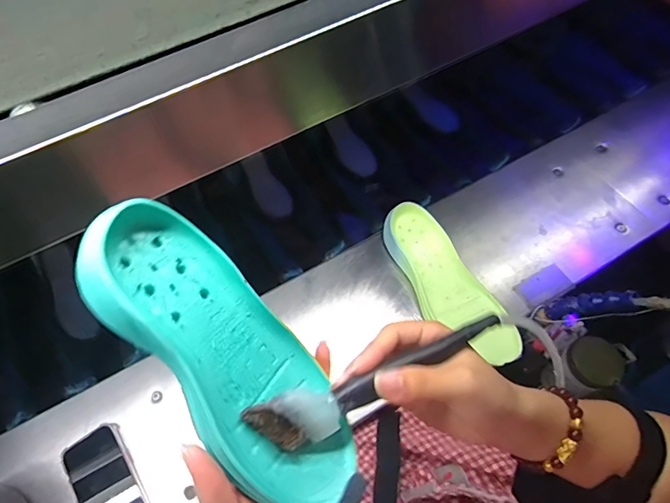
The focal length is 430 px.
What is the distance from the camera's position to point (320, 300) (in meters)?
0.681

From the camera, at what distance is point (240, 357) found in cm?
25.4

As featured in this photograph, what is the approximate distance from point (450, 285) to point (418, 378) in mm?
435

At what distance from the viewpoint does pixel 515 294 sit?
2.242 ft

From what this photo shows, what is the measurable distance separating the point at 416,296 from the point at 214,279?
1.509 feet

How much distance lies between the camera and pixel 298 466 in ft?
0.801

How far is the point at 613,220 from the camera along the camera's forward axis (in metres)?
0.747

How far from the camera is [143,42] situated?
1.127 ft

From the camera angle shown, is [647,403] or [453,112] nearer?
[453,112]

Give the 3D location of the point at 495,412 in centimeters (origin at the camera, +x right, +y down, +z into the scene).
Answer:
(9.6, 9.7, 26.1)

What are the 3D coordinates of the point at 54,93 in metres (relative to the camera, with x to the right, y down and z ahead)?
(-0.218, -0.123, 0.324)

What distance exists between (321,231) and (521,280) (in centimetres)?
35.4

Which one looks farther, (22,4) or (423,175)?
(423,175)

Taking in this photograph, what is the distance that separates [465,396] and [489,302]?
1.400 feet

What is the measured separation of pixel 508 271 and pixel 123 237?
24.16 inches

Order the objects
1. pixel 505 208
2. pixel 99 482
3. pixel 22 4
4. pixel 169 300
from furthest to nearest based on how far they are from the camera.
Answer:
pixel 505 208, pixel 99 482, pixel 22 4, pixel 169 300

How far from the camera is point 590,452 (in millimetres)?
316

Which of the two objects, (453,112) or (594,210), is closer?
(594,210)

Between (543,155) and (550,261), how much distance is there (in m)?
0.205

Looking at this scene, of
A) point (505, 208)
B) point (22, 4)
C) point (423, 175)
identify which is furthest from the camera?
point (423, 175)

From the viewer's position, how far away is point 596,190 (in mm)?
787

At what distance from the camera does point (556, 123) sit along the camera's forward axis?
3.171 feet

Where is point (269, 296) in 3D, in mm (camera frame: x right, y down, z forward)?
(-102, 70, 659)
